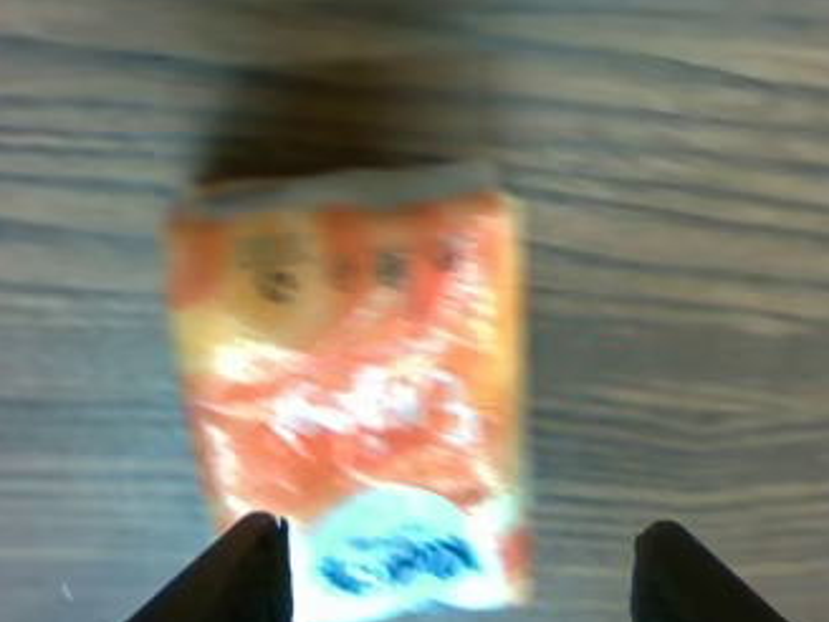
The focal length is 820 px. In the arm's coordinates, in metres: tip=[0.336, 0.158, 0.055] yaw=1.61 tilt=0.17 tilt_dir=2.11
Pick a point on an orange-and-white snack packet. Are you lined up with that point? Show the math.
Orange-and-white snack packet: at (344, 274)
Going straight down, the gripper lands at: (439, 416)
Offset right in the picture ≈ -0.013 m
Offset up in the picture ≈ 0.024 m
Picture right, in the arm's axes = (cos(yaw), sin(yaw)) = (cos(1.61), sin(1.61)) = (-0.039, 0.999)
Picture up, in the arm's axes = (-sin(yaw), cos(yaw)) = (-0.999, -0.039)
Move = offset right * picture right + offset up * picture up = -0.013 * (-0.039, 0.999) + 0.024 * (-0.999, -0.039) = (-0.023, -0.014) m
New position = tip + move = (0.336, 0.158) + (-0.023, -0.014) = (0.313, 0.144) m
Length of the move = sqrt((-0.023)^2 + (-0.014)^2) = 0.027 m
Lined up (within 0.02 m)? 0.027 >= 0.02, so no
